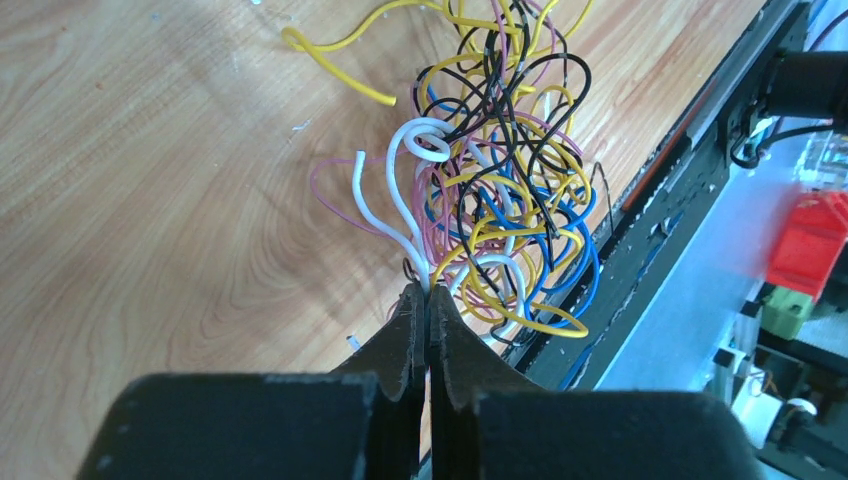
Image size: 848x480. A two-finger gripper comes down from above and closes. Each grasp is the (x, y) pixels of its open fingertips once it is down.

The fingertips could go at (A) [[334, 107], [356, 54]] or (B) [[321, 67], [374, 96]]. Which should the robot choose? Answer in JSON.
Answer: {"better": "A", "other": "too_narrow"}

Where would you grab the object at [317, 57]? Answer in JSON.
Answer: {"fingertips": [[328, 112], [359, 47]]}

